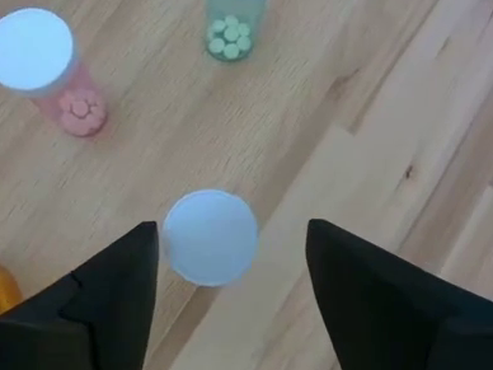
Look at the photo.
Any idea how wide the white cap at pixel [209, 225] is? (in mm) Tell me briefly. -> Probably around 25 mm.
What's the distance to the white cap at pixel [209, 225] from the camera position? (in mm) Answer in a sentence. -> It's about 111 mm away.
